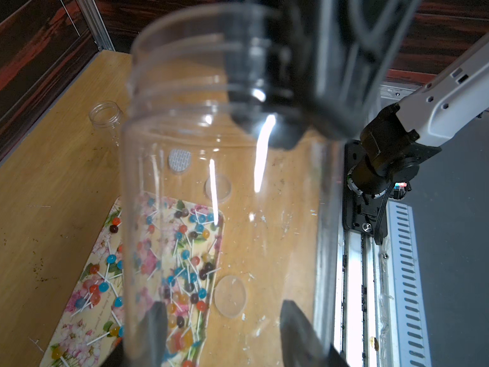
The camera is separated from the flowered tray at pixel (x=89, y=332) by 0.079m.
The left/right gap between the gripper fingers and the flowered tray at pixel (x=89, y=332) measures 0.049m left.
